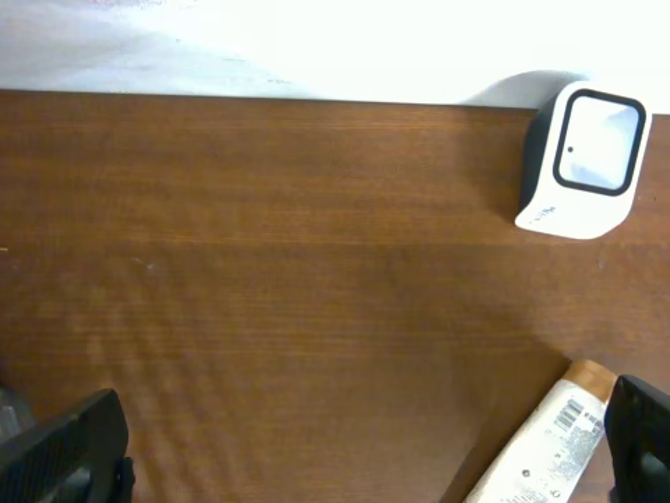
From where the picture was taken, the spot at (505, 171) is about 0.46 m away.
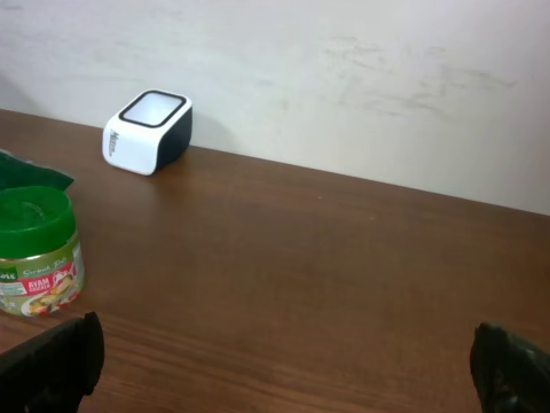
From where the picture was taken, the spot at (158, 379) is about 0.27 m away.
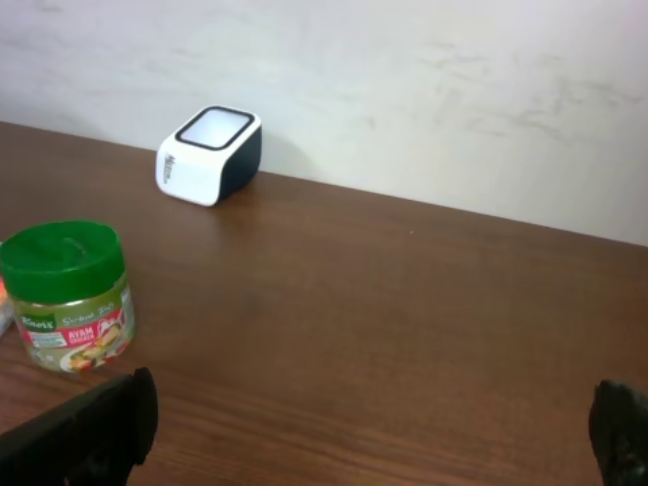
From where the picture was taken, the spot at (184, 317) is about 0.37 m away.
